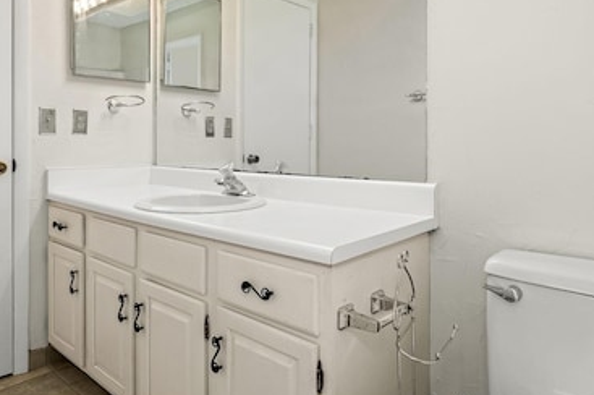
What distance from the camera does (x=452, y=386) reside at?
57.5 inches

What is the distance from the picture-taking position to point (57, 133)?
76.8 inches

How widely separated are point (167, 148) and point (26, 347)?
1.09 m

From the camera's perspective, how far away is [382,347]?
1.24 metres

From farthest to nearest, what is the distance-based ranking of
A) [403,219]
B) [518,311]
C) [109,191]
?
1. [109,191]
2. [403,219]
3. [518,311]

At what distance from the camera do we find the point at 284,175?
5.80ft

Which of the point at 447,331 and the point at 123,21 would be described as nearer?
the point at 447,331

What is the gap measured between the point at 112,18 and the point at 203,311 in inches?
61.9

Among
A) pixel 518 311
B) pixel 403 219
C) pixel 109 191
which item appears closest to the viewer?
pixel 518 311

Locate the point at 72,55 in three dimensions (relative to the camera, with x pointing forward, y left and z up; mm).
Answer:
(1951, 1061, 666)

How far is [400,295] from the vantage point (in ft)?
4.27

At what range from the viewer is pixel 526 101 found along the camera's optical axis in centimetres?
124

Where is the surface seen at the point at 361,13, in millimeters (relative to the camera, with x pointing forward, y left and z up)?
(1531, -223, 649)

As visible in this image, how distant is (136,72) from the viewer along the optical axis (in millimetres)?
2180

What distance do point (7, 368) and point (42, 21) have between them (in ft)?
5.02

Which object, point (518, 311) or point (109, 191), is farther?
point (109, 191)

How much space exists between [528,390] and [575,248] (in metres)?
0.36

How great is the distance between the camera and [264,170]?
6.11 ft

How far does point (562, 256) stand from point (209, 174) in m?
1.35

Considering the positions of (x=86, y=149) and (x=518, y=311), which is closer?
(x=518, y=311)

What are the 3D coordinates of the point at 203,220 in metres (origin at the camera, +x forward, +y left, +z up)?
(1.28, 0.27, -0.06)

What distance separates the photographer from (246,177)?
1.87 meters

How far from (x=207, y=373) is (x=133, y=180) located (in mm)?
1269
